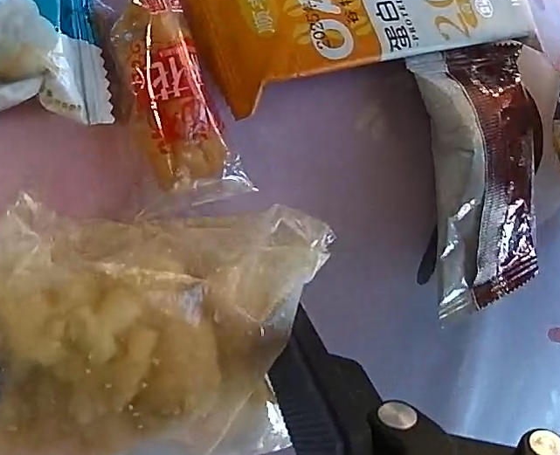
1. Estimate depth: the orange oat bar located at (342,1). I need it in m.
0.133 metres.
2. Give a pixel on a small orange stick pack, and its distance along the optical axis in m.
(169,104), 0.119 metres
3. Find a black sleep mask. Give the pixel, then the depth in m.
Can't see any black sleep mask.
